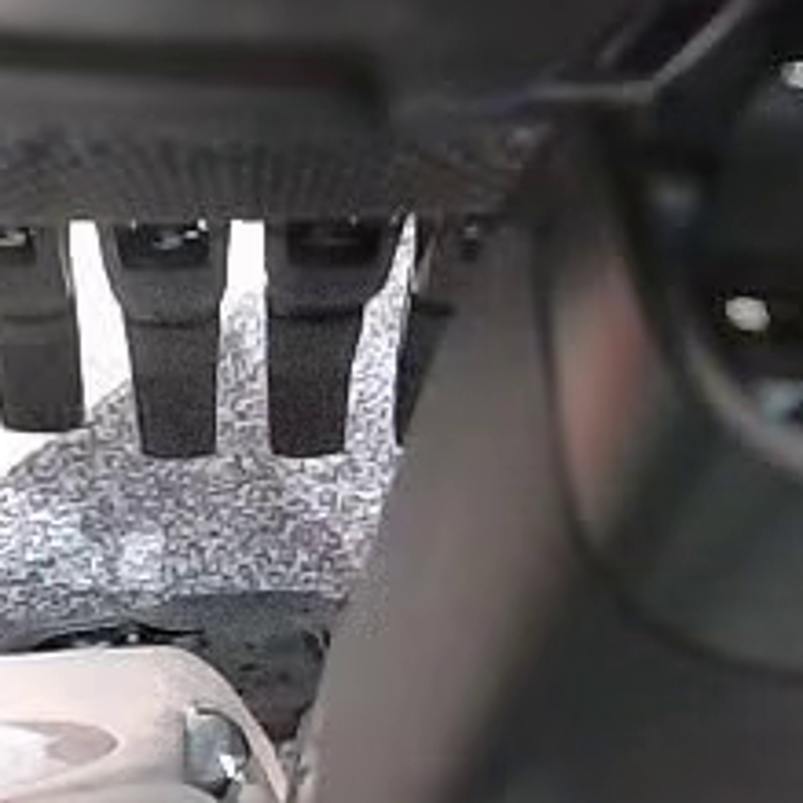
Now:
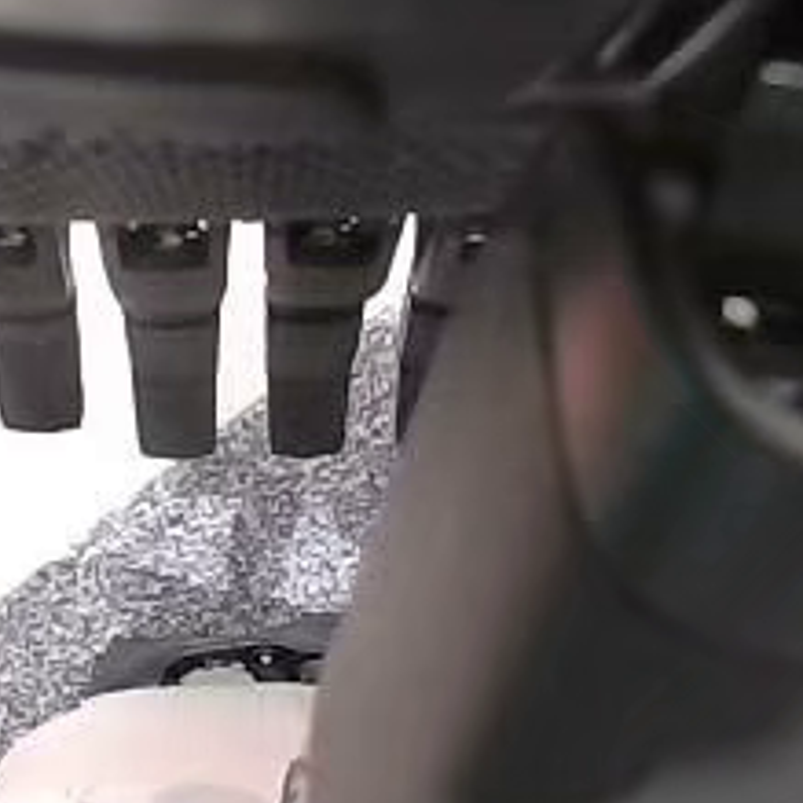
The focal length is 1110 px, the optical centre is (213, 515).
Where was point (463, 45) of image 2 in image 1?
on the gripper
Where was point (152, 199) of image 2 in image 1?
on the gripper
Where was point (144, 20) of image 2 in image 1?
on the gripper
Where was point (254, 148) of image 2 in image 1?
on the gripper
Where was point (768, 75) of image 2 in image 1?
on the gripper
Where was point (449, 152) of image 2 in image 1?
on the gripper
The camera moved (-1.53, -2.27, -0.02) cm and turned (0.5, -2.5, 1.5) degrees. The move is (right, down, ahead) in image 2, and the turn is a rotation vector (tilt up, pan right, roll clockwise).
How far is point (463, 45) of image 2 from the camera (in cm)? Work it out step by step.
Same point in image 1: it moves with the camera, so can't triangulate
Estimated depth ≈ 5.6 cm
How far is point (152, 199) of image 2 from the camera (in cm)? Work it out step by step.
Same point in image 1: it moves with the camera, so can't triangulate
Estimated depth ≈ 8.6 cm
